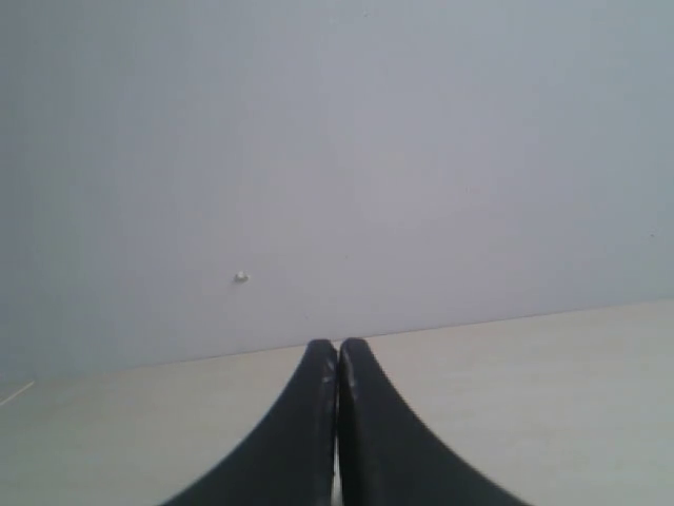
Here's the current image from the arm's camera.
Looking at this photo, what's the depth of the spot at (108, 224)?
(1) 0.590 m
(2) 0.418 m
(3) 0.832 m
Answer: 3
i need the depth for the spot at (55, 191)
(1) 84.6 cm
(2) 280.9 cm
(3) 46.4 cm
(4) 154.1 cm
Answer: 1
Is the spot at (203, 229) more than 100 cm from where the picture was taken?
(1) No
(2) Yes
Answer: 1
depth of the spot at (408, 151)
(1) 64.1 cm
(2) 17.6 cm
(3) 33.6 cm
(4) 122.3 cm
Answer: 1
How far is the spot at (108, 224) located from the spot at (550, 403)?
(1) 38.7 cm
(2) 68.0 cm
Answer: 2
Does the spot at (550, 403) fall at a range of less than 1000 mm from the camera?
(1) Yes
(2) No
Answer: 1
